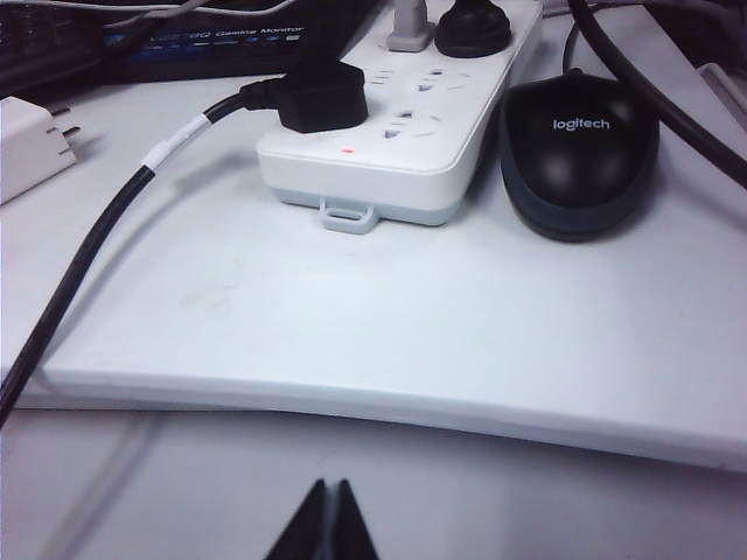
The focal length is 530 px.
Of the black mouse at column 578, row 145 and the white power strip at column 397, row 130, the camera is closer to the black mouse.
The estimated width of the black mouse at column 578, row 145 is 56mm.
